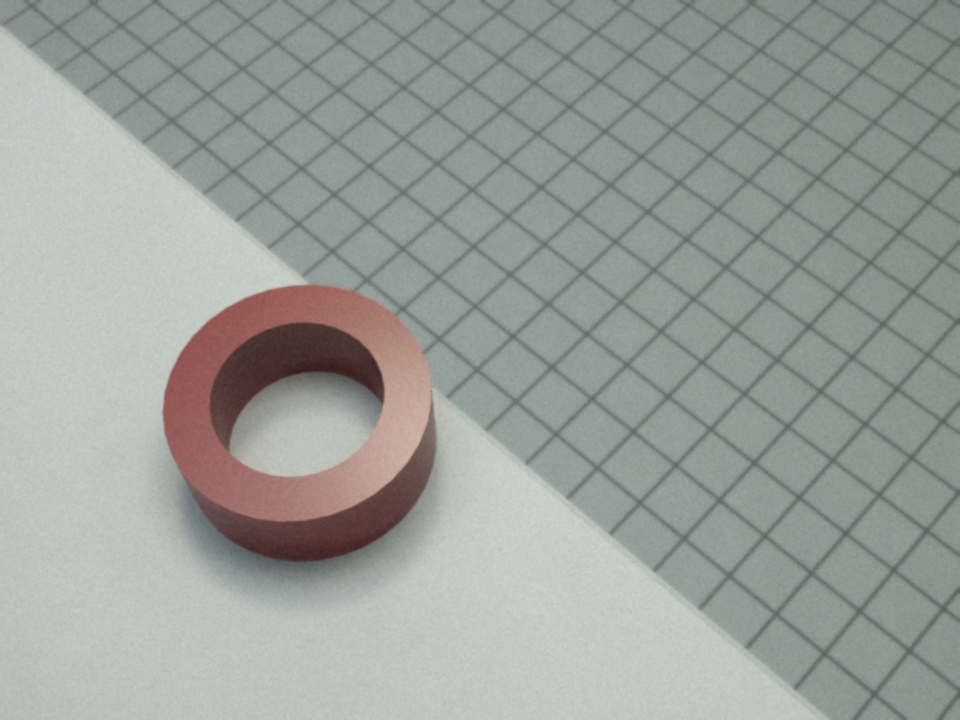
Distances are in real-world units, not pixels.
Now find how far the point at (295, 328) is from the point at (385, 654).
6.3 cm

Looking at this photo, what's the depth of the point at (802, 289)?
123.9 cm

How far off is the point at (373, 14) from the point at (221, 424)?
124.8 cm

please estimate depth for the point at (373, 14)
143.0 cm

